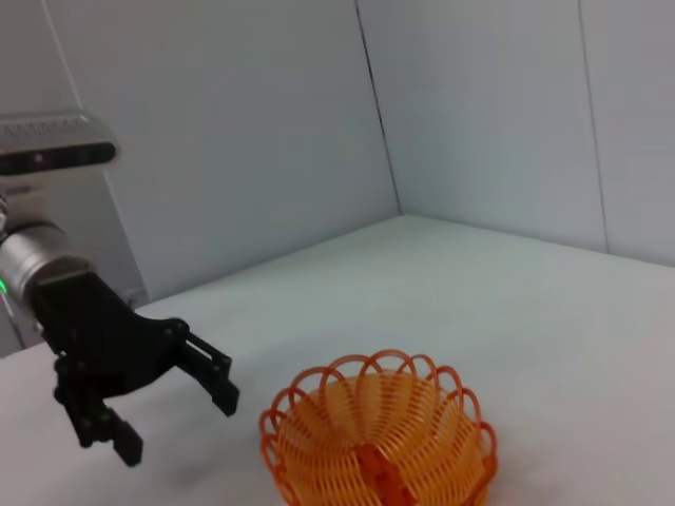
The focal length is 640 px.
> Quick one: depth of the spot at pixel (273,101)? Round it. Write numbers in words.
Eighty-six centimetres.
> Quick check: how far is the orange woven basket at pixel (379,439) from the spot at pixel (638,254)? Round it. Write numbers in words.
Thirty-three centimetres.
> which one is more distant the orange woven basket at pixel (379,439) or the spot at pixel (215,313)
The spot at pixel (215,313).
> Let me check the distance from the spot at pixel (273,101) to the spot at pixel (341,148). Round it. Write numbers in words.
Twelve centimetres.
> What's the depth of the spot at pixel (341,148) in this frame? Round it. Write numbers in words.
Ninety-one centimetres.
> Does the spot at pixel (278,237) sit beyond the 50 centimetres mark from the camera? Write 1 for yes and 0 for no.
1
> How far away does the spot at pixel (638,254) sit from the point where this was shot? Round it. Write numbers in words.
Fifty-seven centimetres.
